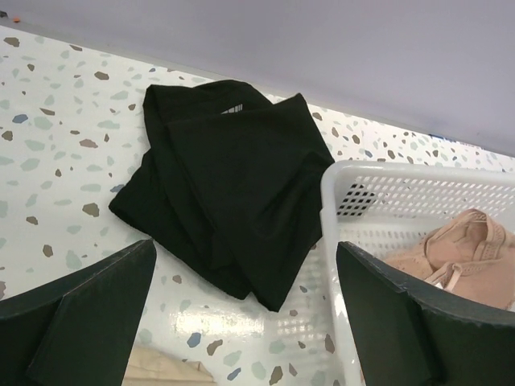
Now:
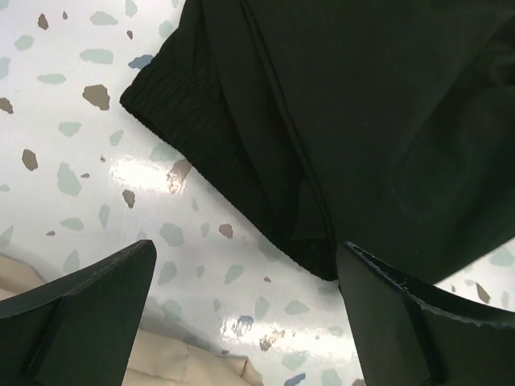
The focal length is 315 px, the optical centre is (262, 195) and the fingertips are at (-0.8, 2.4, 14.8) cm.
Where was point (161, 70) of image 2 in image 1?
[132, 188]
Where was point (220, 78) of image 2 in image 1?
[165, 189]
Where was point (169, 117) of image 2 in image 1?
[138, 211]
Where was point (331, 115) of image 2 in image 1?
[224, 201]
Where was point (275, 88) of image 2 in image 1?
[195, 192]
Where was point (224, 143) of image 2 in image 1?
[170, 222]
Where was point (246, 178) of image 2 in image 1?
[186, 240]
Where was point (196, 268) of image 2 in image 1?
[160, 305]
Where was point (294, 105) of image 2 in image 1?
[205, 199]
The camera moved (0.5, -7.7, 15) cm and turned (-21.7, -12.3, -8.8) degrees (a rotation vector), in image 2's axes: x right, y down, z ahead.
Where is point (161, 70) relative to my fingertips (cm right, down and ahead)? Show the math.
In image 1: (132, 188)
Lens distortion: small
With the camera's turn undone = (132, 188) rotated by (21.7, 12.3, 8.8) degrees = (210, 50)
Shift in x = 210 - 161 = 49 px
Pixels from centre = 210 - 262 = -52 px
Depth = (focal length * move right - pixels from centre * move ahead) / shift = (315 * 0.5 - (-52) * 15) / 49 = (157.5 - (-780)) / 49 = 937.5 / 49 = 19.1 cm
Right of the camera = (x - centre x) * depth / focal length = (161 - 262) * 19.1 / 315 = -6.1 cm
Down from the camera = (y - centre y) * depth / focal length = (70 - 195) * 19.1 / 315 = -7.6 cm
Offset = (right, down, depth) - fingertips = (-6.1, -7.6, 19.1) - (-0.8, 2.4, 14.8) = (-5.3, -10.0, 4.3) cm
Between the fingers? no
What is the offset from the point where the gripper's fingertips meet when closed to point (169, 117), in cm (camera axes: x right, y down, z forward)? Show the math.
In image 1: (138, 211)
Lens distortion: small
With the camera's turn undone = (138, 211) rotated by (21.7, 12.3, 8.8) degrees = (215, 76)
Shift in x = 215 - 169 = 46 px
Pixels from centre = 215 - 262 = -47 px
Depth = (focal length * move right - pixels from centre * move ahead) / shift = (315 * 0.5 - (-47) * 15) / 46 = (157.5 - (-705)) / 46 = 862.5 / 46 = 18.8 cm
Right of the camera = (x - centre x) * depth / focal length = (169 - 262) * 18.8 / 315 = -5.6 cm
Down from the camera = (y - centre y) * depth / focal length = (117 - 195) * 18.8 / 315 = -4.7 cm
Offset = (right, down, depth) - fingertips = (-5.6, -4.7, 18.8) - (-0.8, 2.4, 14.8) = (-4.8, -7.1, 4.0) cm
Between the fingers? no
